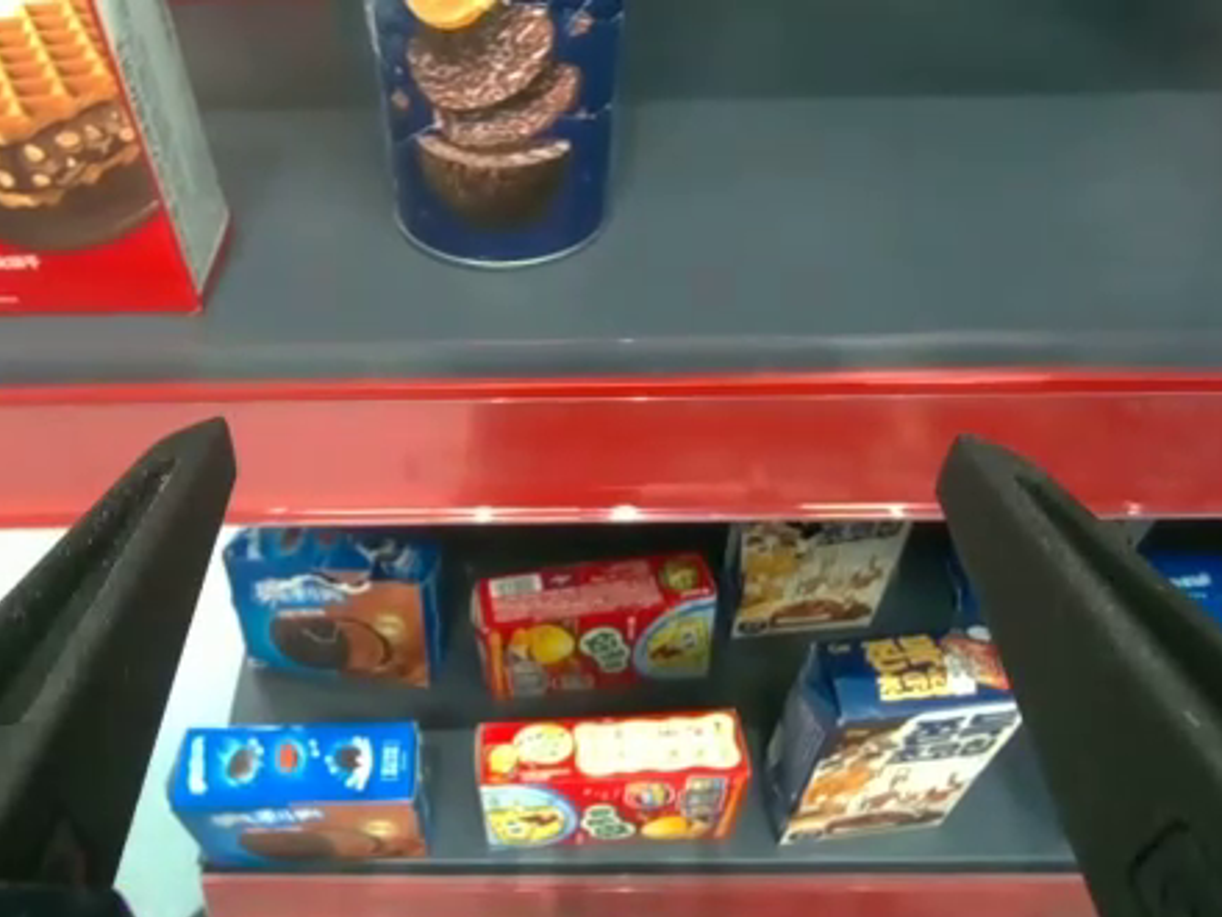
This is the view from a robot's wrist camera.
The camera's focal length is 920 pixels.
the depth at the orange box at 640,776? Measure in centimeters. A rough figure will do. 53 cm
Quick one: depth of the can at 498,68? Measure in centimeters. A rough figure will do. 24 cm
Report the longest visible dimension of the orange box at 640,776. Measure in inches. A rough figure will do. 6 in
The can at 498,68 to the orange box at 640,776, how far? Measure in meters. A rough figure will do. 0.40 m
